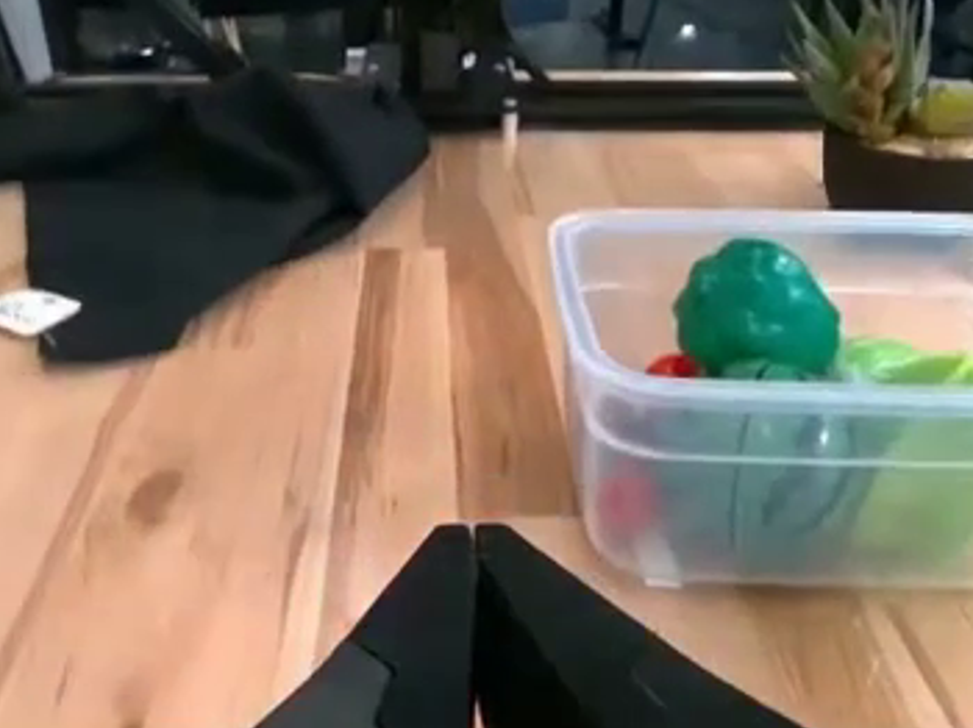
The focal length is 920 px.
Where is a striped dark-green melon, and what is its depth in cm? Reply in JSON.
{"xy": [796, 484], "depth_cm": 24.2}
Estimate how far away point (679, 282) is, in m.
0.328
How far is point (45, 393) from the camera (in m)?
0.394
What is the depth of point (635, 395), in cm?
23.1
